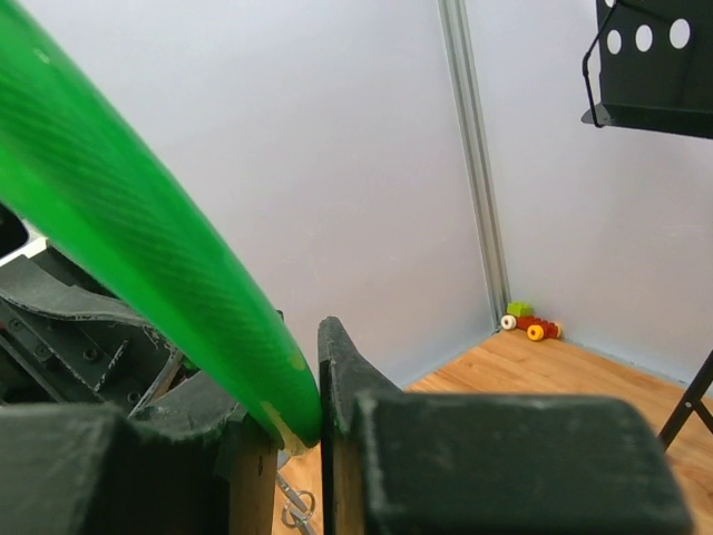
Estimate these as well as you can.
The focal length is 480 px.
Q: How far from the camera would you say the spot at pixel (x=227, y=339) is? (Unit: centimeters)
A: 6.5
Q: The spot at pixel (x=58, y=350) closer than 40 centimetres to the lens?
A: yes
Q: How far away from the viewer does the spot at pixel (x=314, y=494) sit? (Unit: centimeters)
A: 68.9
